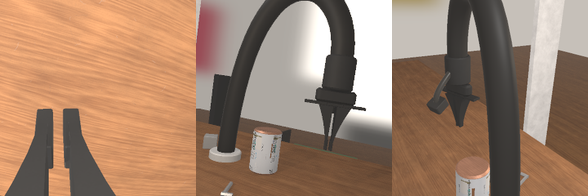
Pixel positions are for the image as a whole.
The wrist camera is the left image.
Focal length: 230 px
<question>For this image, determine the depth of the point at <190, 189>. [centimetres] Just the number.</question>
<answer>37.9</answer>
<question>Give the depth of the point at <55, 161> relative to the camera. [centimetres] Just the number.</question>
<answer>27.6</answer>
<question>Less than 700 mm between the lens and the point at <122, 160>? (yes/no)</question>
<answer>yes</answer>
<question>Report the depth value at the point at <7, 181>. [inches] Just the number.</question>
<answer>11.5</answer>
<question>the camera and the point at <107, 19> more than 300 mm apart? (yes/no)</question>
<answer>no</answer>
